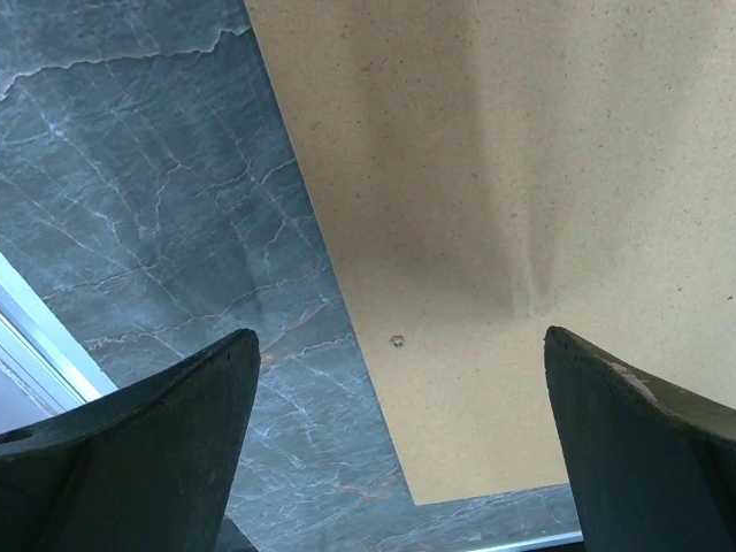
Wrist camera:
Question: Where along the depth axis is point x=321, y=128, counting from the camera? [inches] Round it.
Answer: 5 in.

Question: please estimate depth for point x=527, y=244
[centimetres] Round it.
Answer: 14 cm, roughly.

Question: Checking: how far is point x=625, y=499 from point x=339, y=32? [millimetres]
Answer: My estimate is 113 mm.

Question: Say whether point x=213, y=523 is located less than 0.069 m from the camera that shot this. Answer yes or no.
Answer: No.

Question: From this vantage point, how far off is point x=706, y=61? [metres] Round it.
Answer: I'd say 0.11 m.

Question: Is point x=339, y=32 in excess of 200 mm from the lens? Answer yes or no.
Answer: No.

